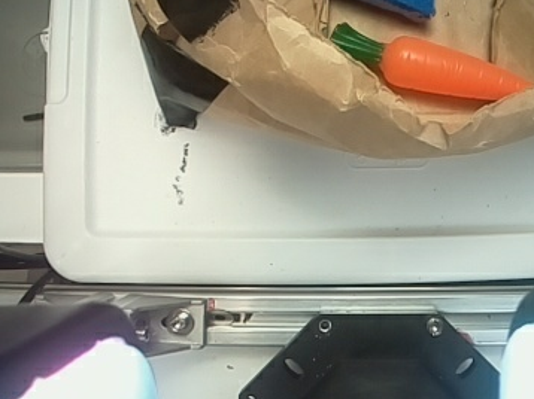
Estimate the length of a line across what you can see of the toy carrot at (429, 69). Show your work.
Actual span ≈ 2.8 cm
Edge pixels: (425, 93), (435, 43)
Apparent span = √((435 − 425)² + (93 − 43)²) = 51 px
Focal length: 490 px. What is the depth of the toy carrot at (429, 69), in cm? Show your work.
Depth = focal length × actual span / apparent span = 490 × 2.8 / 51 = 26.9 cm
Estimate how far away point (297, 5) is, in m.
0.294
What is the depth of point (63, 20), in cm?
29.8
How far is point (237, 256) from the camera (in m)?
0.282
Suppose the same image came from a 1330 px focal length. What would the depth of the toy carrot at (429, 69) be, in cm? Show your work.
Depth = focal length × actual span / apparent span = 1330 × 2.8 / 51 = 73.0 cm
